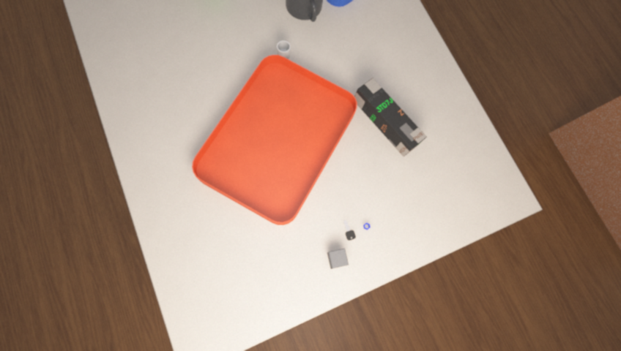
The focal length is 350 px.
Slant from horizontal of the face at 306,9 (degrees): 90
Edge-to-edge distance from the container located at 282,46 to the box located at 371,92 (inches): 6.9
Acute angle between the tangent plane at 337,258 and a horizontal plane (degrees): 0
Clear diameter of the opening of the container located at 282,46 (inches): 1.0
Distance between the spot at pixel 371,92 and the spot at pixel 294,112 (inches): 6.7
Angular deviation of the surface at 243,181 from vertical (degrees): 90
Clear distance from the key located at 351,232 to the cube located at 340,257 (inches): 0.8
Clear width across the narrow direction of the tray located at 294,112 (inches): 9.0
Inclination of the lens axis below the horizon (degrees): 74
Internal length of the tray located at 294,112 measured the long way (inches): 12.6
